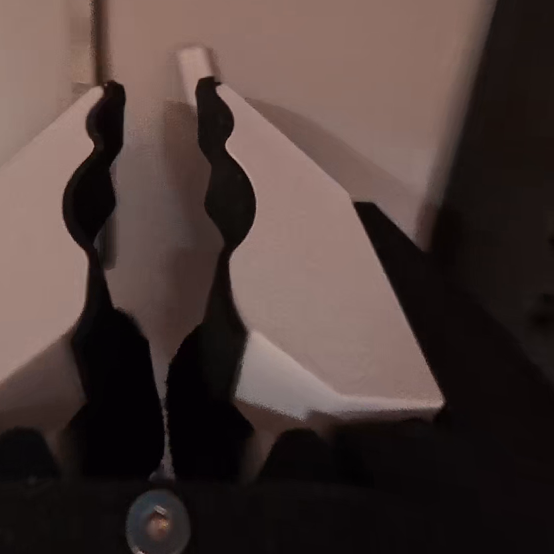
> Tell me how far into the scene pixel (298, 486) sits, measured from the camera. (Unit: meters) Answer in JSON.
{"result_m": 0.060}
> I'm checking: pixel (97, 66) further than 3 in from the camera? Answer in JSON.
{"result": true}
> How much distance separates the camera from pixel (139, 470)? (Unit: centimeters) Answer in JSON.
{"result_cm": 17.8}
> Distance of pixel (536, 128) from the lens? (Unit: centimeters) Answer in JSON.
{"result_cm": 16.6}
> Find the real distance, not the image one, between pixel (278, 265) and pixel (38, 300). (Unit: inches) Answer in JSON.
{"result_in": 1.4}
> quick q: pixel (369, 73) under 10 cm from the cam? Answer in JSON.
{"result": false}
